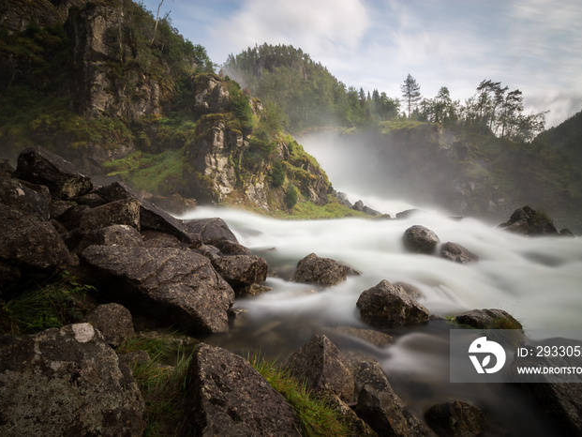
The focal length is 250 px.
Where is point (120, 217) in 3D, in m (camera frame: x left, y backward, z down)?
(4.58, -7.08, -0.04)

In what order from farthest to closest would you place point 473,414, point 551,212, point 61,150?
point 551,212 → point 61,150 → point 473,414

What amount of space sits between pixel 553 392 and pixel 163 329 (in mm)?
6799

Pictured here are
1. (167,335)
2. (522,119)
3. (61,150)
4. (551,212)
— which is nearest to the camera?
(167,335)

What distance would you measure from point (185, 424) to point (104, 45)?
3896 cm

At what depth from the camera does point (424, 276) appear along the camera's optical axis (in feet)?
34.9

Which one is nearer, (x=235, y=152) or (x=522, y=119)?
(x=235, y=152)

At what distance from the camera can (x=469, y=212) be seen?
5661cm

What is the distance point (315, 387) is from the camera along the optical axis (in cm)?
374

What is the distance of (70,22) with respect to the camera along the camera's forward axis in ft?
97.1

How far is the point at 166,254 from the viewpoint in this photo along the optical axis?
558cm

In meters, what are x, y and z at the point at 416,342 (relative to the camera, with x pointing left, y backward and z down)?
(-2.98, -5.83, 2.92)

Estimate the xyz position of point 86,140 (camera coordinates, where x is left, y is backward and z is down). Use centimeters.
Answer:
(2080, -2700, -802)

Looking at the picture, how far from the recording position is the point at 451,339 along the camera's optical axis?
5.95 meters

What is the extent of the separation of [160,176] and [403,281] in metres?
26.8

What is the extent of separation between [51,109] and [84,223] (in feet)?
106

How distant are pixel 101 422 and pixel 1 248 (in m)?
2.92

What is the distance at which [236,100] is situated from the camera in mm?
30555

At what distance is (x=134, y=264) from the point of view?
490 centimetres

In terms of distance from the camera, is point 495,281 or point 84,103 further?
point 84,103

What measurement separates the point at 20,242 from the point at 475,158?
7669 centimetres

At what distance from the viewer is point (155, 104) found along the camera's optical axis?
1279 inches

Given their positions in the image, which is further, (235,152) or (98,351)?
(235,152)
